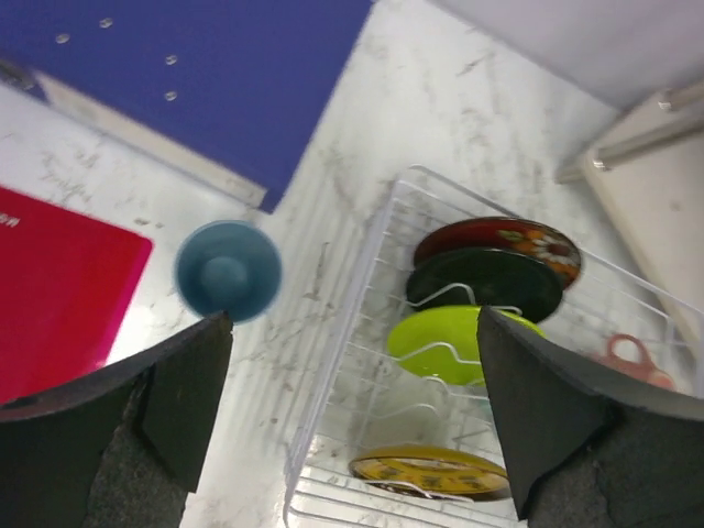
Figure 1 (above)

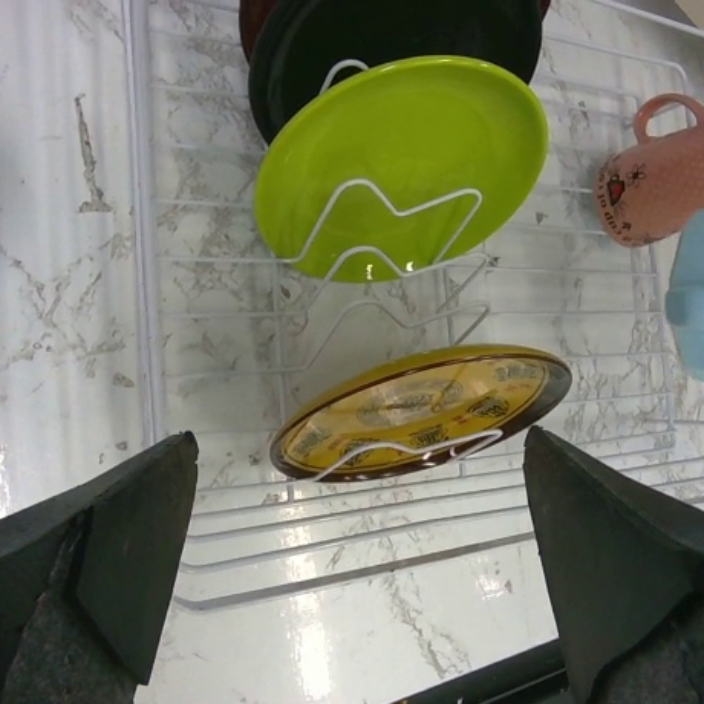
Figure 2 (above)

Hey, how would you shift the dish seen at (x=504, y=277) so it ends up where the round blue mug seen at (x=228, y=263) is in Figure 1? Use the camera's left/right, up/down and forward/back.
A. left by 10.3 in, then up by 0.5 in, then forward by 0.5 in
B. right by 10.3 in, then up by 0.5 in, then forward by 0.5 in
A.
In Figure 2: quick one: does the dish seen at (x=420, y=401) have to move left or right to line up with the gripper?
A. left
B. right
A.
